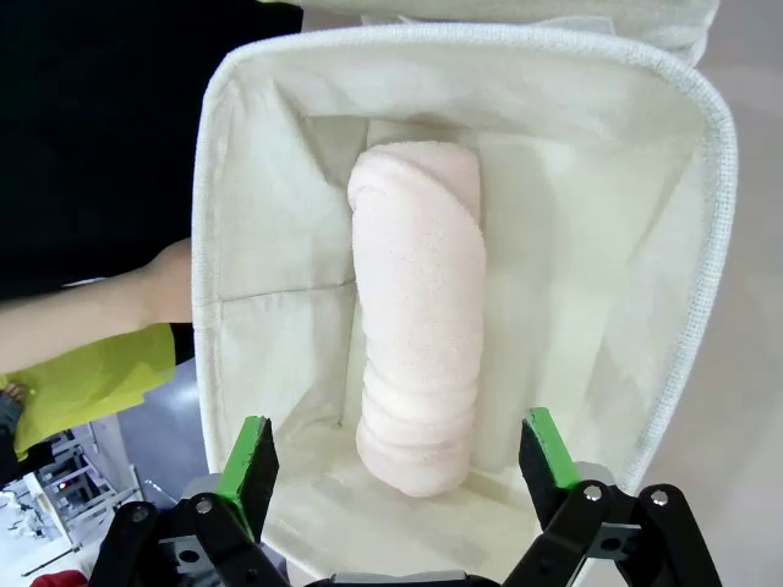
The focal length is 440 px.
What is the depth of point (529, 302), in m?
0.26
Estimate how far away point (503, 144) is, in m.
0.24
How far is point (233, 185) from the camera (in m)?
0.21
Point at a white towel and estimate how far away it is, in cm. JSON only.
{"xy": [420, 256], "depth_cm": 22.1}
